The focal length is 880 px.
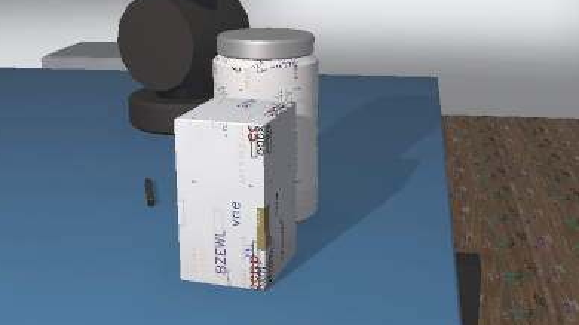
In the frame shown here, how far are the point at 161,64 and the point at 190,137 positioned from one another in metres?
0.423

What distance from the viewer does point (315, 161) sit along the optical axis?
2.315 ft

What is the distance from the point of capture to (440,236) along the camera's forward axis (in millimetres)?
682

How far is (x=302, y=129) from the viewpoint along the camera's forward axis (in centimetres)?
68.1

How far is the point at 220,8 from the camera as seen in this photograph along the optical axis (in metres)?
1.004

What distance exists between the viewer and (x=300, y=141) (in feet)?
2.239

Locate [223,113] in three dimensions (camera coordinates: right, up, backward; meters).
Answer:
(-0.044, 0.033, -0.584)

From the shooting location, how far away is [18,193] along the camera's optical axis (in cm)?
78.6

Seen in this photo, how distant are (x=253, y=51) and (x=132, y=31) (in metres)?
0.365

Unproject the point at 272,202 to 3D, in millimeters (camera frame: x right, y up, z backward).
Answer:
(-11, -26, -583)

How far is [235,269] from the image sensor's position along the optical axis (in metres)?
0.587

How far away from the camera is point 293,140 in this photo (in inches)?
24.33

